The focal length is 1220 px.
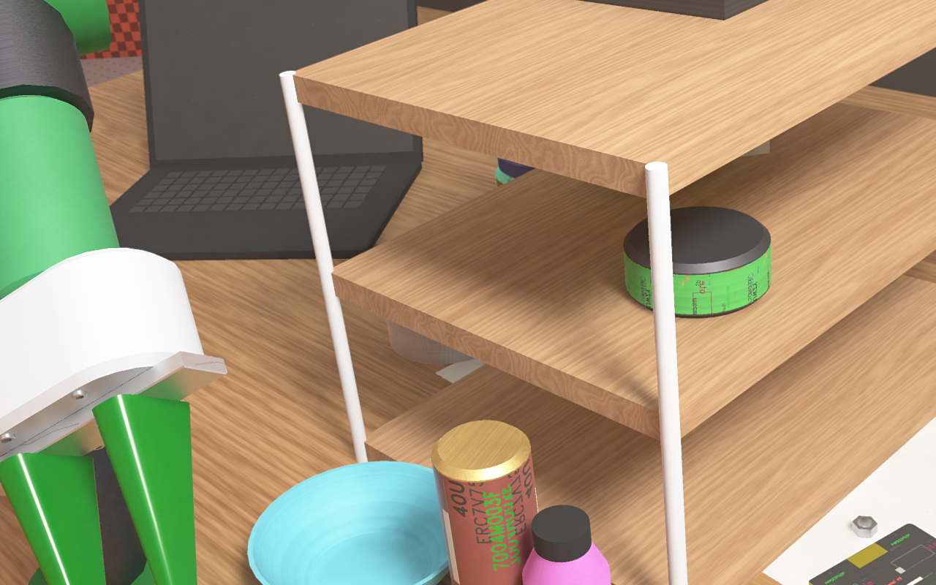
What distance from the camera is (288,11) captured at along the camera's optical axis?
136.9 cm

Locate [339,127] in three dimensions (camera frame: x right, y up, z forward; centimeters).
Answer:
(-14.5, 18.6, 137.3)

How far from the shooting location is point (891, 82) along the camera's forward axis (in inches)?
55.14

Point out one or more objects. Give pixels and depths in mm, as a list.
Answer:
- nut (868, 528): 738 mm

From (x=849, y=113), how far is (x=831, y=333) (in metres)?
0.171

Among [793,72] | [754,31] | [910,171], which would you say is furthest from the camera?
[910,171]

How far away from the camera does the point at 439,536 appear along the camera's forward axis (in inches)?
30.36

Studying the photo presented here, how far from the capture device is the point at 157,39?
1.412 m

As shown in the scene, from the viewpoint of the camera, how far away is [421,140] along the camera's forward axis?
1356mm

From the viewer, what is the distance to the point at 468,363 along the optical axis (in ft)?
3.212

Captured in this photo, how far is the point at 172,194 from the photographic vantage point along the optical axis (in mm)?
1350

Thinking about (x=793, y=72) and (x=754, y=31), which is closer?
(x=793, y=72)

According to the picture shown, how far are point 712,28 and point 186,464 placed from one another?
452 millimetres

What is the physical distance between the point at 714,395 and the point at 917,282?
41.2cm

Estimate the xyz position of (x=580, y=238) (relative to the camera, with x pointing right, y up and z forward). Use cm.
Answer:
(7.5, 3.5, 80.4)

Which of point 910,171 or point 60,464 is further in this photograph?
point 910,171

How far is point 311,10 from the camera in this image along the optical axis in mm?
1363

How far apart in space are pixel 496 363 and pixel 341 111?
0.572 feet
